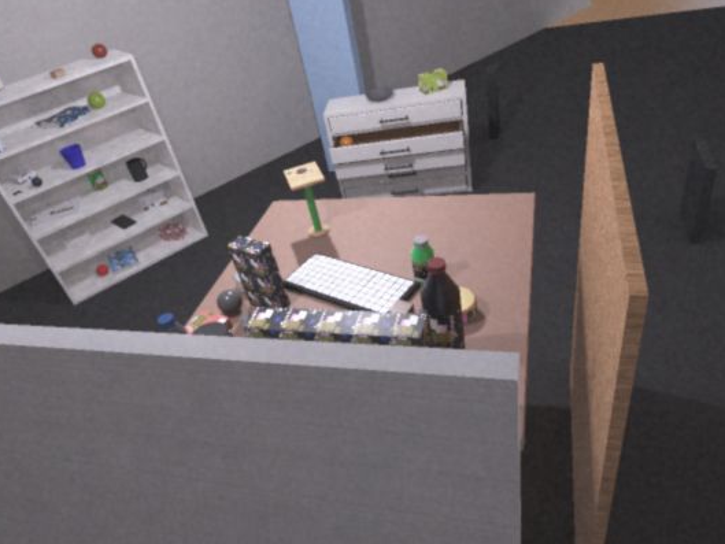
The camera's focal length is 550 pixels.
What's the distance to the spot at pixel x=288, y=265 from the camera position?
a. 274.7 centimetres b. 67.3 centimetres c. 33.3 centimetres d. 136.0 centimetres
d.
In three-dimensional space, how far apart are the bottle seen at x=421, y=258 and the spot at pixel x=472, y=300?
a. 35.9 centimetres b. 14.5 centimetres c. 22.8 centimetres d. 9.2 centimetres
b.
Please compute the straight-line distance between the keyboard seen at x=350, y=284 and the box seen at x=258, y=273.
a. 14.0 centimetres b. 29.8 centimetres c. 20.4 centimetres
c.
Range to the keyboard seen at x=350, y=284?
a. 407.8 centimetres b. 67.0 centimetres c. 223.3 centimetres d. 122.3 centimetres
d.
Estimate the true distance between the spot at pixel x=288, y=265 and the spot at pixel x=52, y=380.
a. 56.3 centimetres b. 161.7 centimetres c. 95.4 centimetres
c.
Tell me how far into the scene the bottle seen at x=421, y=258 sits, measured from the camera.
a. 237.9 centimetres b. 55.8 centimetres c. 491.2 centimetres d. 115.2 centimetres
d.
